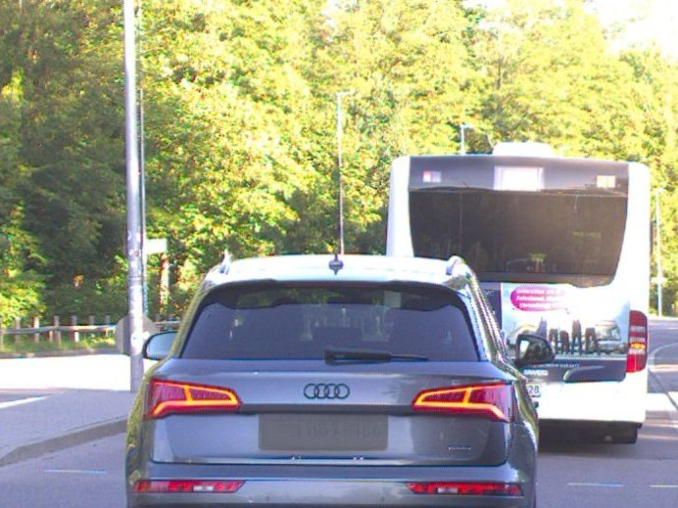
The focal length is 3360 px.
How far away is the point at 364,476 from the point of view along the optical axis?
46.3 ft

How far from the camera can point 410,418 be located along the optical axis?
14.1 m

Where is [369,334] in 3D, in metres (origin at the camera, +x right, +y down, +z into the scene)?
(0.13, 0.34, 14.41)

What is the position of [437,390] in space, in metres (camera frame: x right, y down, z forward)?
(0.42, 0.58, 14.25)

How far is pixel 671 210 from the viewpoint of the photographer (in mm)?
31181

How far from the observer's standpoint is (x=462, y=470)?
14.2 meters

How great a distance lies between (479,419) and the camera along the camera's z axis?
1423 cm

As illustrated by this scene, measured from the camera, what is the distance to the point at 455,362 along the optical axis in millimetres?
14251

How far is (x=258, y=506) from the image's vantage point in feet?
46.3

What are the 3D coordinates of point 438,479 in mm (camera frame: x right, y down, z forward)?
(417, 945, 14126)

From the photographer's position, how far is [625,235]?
31.2 metres

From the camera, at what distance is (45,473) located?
984 inches
